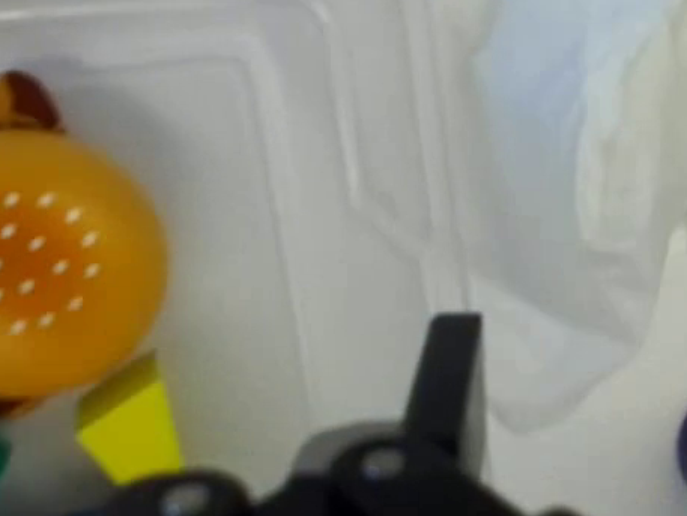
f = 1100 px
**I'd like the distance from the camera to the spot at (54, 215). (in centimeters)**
Roughly 30.1 cm from the viewpoint.

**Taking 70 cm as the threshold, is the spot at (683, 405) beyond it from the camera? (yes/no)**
No.

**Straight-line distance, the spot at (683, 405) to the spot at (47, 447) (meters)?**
roughly 0.208 m

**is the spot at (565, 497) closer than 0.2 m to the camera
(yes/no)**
No.

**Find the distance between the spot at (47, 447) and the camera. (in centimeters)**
Maybe 34.5 cm.

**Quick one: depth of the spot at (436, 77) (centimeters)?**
Its depth is about 34.0 cm.

